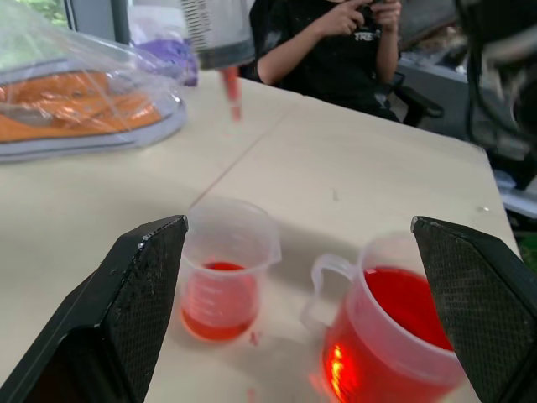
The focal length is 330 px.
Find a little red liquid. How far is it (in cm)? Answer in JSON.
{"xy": [219, 308], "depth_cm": 23.7}
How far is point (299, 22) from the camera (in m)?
1.056
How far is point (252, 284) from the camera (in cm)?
24.4
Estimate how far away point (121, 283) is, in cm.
6.2
